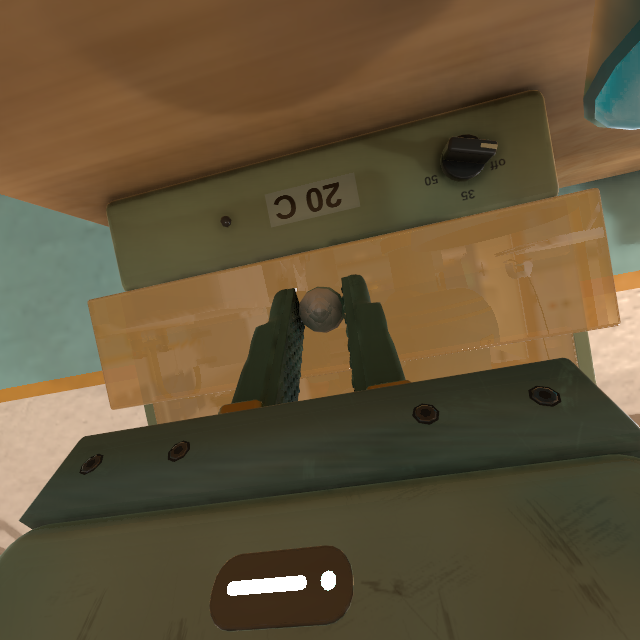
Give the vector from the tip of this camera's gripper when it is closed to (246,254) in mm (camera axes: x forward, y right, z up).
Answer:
(57, -51, 34)

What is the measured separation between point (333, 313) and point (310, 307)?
10 millimetres

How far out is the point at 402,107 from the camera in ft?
0.592

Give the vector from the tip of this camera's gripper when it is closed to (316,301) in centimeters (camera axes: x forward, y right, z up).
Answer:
(-1.8, -0.3, -0.2)

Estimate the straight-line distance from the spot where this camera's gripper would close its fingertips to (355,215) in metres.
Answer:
0.077

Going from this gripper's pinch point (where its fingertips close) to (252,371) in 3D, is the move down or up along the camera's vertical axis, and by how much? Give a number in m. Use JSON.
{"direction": "down", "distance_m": 0.027}

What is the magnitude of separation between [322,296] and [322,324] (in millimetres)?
12

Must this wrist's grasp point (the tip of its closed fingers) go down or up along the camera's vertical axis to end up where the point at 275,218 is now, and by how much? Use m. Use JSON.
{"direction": "up", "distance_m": 0.057}

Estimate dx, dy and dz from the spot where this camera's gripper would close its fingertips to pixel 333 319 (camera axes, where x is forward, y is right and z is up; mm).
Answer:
(-17, 5, -10)

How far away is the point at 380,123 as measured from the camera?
0.193 metres

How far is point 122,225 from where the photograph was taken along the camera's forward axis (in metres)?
0.219

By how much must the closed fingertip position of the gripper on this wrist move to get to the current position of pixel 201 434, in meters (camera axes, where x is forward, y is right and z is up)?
(-0.086, -0.027, -0.035)

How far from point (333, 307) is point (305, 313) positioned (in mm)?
13

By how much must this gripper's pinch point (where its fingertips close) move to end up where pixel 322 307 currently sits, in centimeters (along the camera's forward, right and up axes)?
(-1.8, 0.0, -0.5)

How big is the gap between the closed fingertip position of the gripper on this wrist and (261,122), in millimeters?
105

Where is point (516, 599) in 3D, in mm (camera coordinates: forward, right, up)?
(34, 22, -31)

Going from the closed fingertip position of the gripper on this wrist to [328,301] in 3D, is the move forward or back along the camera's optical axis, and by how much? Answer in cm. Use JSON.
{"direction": "back", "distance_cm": 1.8}

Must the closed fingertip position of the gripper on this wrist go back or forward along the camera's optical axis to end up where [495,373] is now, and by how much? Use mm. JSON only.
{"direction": "back", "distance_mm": 91}

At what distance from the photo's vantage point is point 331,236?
0.661 feet

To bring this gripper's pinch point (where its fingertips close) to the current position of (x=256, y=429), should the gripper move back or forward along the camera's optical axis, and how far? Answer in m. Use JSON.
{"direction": "back", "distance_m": 0.088}
